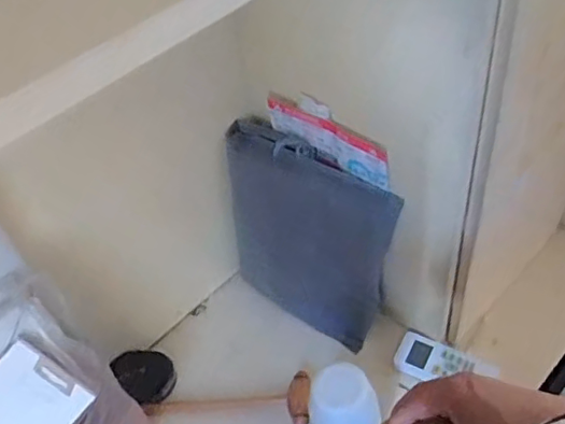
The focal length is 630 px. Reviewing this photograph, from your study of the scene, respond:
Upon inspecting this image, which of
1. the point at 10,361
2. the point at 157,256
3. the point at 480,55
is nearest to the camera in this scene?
the point at 480,55

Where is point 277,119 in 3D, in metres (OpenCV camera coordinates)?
(-0.006, -0.110, 0.762)

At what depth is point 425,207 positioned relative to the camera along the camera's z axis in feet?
2.284

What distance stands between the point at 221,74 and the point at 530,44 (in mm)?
376

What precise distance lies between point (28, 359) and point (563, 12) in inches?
22.74

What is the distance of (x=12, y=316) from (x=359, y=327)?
43.2 centimetres

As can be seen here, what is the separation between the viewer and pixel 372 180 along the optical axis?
27.54 inches

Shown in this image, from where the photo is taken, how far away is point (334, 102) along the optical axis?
67.2 cm

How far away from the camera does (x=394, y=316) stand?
85.0 cm

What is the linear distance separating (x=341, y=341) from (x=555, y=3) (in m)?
0.505

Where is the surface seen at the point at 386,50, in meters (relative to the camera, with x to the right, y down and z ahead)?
(0.090, -0.139, 0.545)

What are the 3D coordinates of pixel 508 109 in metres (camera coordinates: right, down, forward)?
(0.215, -0.098, 0.594)

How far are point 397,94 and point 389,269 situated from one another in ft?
0.858

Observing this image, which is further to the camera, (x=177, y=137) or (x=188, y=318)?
(x=188, y=318)

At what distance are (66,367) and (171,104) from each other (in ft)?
1.141

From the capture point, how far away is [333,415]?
651 millimetres

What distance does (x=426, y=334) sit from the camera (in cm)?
82.6

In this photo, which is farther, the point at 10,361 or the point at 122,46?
the point at 10,361

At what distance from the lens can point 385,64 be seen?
56.0cm

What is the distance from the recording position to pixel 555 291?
0.877 metres

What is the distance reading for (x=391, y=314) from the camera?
849mm

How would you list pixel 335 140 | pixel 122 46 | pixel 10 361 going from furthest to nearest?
pixel 335 140
pixel 10 361
pixel 122 46

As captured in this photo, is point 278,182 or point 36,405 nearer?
point 36,405
